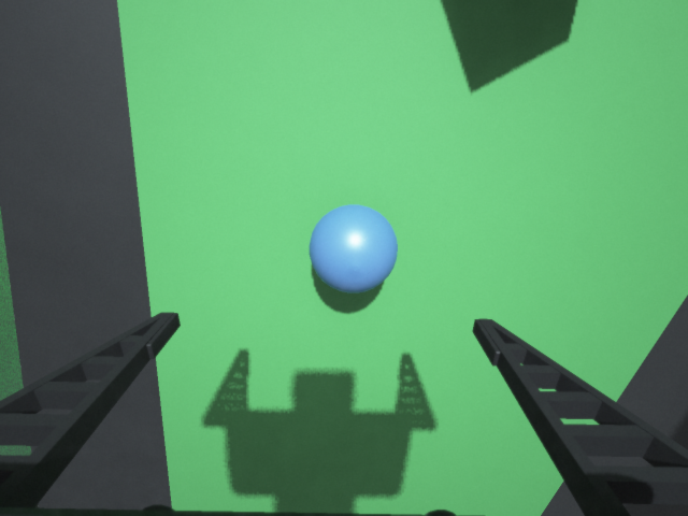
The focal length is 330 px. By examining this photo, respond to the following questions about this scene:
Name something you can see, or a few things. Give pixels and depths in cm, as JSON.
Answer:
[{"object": "ball", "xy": [353, 248], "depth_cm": 14.1}]

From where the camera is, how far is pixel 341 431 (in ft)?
0.810

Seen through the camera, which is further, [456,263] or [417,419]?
[417,419]

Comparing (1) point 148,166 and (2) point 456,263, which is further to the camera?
(2) point 456,263

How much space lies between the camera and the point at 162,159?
16.4cm

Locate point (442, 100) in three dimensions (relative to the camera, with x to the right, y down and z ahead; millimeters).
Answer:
(47, -75, 155)

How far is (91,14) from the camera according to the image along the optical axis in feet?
0.458

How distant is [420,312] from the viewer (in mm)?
204

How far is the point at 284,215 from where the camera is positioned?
0.177m

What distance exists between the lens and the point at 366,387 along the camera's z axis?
22.9 cm

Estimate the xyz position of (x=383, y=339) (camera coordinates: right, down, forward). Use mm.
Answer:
(25, 53, 212)

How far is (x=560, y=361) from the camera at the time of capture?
0.223 meters

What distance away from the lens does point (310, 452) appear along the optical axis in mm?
256

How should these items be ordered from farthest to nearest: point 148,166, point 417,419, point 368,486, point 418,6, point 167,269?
point 368,486 → point 417,419 → point 167,269 → point 148,166 → point 418,6

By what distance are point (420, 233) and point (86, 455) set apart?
30.1cm

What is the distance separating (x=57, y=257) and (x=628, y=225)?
1.053 feet

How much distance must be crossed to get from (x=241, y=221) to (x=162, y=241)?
46mm

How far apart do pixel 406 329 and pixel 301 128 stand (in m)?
0.134
